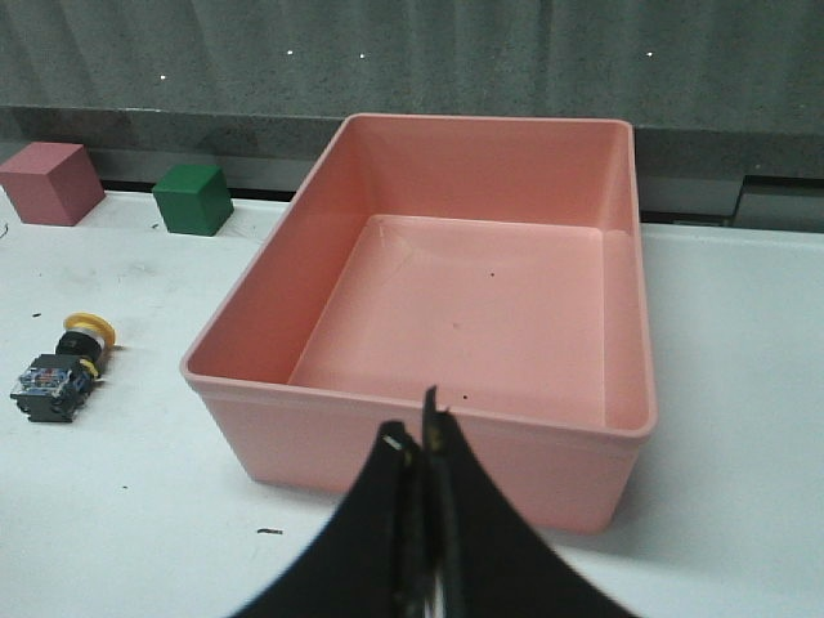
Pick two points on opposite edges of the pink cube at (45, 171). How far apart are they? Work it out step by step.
Actual span ≈ 9.3 cm
Edges: (30, 144), (75, 223)
Apparent span = sqrt((75 - 30)^2 + (223 - 144)^2) = 91 px
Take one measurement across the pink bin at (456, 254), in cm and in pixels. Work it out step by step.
Actual span ≈ 23.8 cm
Edges: (212, 316), (646, 326)
Apparent span = sqrt((646 - 212)^2 + (326 - 316)^2) = 434 px
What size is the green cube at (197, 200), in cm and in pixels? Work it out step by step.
Actual span ≈ 6.7 cm
Edges: (156, 200), (229, 200)
Apparent span = 229 - 156 = 73 px
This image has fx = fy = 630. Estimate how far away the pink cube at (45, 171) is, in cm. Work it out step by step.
Distance = focal length * actual span / apparent span = 630 * 9.3 / 91 = 64.4 cm
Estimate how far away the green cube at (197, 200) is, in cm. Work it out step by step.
Distance = focal length * actual span / apparent span = 630 * 6.7 / 73 = 57.8 cm
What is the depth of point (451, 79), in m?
0.630
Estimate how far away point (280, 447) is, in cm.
35.8
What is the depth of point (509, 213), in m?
0.582
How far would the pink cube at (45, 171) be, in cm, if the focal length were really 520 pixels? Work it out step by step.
Distance = focal length * actual span / apparent span = 520 * 9.3 / 91 = 53.1 cm
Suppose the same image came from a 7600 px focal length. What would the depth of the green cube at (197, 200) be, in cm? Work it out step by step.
Distance = focal length * actual span / apparent span = 7600 * 6.7 / 73 = 697.5 cm
